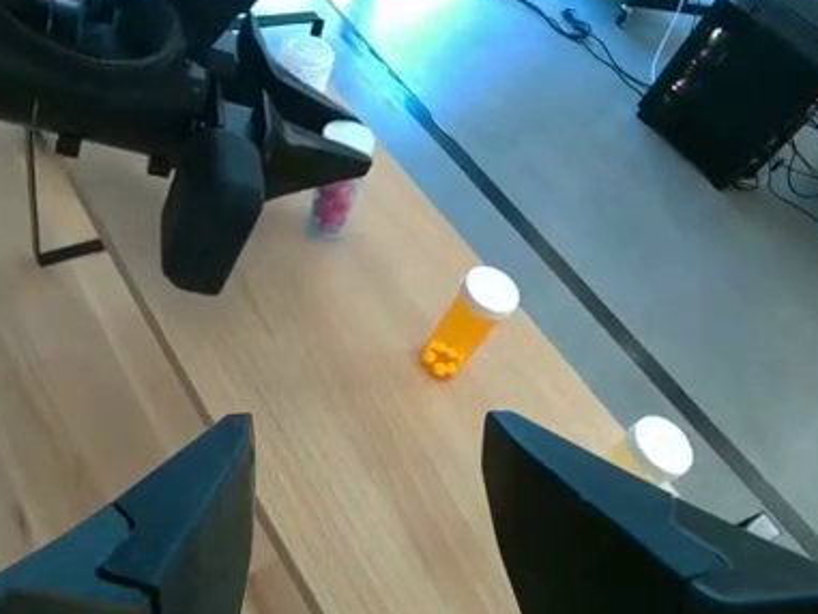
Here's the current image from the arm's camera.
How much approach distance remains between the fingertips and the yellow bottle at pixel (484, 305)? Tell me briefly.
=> Something like 0.205 m.
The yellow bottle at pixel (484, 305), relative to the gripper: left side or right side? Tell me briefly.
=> Hmm, right.
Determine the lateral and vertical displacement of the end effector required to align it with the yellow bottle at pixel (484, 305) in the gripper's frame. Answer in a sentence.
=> Shift 0.066 m right and 0.049 m down.
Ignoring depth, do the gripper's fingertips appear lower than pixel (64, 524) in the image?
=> No.
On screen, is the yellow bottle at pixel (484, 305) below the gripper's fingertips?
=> No.
